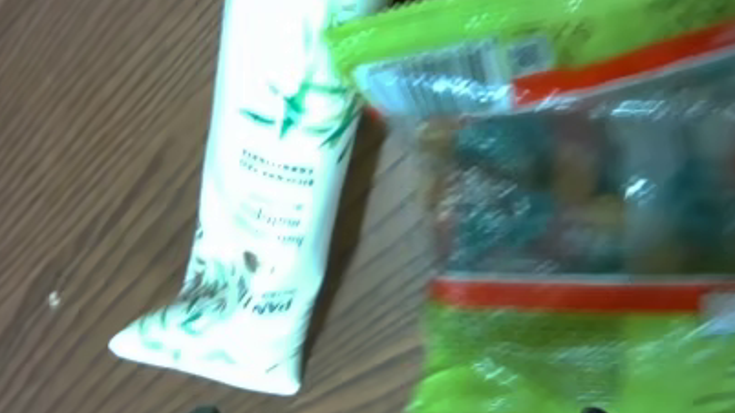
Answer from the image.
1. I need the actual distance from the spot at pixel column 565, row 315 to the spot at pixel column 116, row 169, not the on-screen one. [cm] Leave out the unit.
19.1
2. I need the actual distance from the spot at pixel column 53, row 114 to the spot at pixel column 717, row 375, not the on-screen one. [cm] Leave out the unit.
27.3
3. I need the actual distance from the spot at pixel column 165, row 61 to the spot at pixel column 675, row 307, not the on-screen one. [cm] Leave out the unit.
19.9
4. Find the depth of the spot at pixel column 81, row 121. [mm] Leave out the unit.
257
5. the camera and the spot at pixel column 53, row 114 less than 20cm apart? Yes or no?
no
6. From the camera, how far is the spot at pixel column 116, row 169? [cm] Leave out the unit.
25.7
